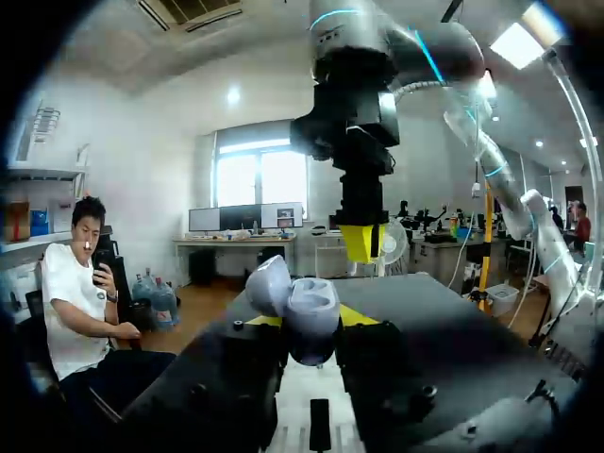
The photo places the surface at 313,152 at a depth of 20.3 centimeters.
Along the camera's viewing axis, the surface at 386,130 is 14.5 centimeters out.
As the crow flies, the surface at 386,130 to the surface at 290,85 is 251.2 centimeters.
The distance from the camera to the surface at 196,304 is 196.0 centimeters.
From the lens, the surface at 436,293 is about 49.5 centimeters away.
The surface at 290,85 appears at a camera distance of 196.1 centimeters.
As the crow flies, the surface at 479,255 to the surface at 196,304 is 310.5 centimeters.
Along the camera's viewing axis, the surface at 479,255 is 139.6 centimeters out.
